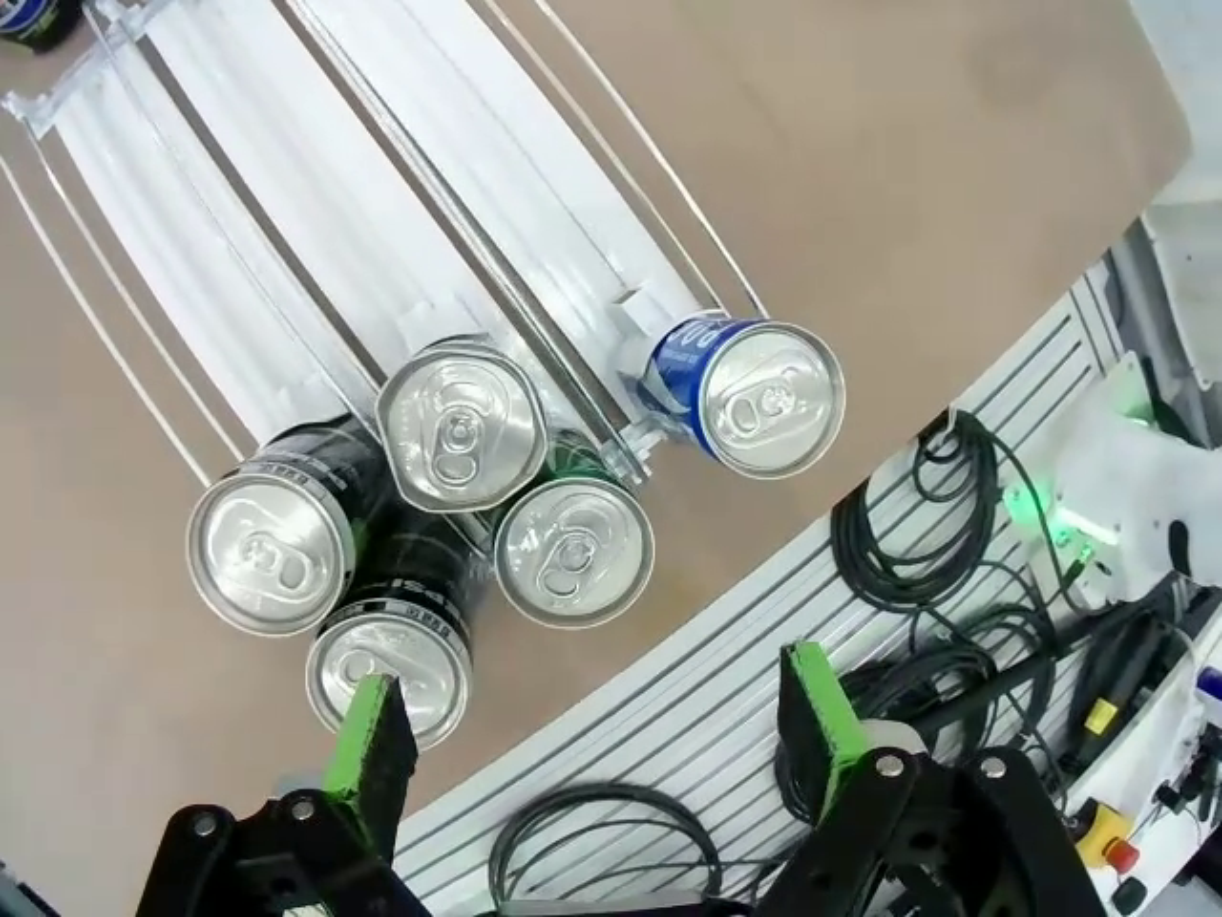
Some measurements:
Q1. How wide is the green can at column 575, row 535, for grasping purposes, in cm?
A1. 4.9

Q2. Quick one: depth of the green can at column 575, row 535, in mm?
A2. 213

